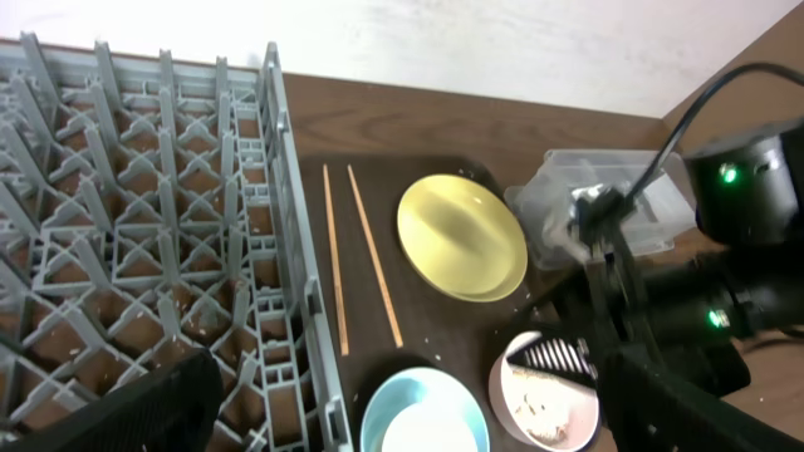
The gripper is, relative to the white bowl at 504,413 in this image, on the left.
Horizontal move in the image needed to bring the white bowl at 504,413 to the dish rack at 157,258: left.
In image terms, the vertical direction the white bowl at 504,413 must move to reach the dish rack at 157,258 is up.
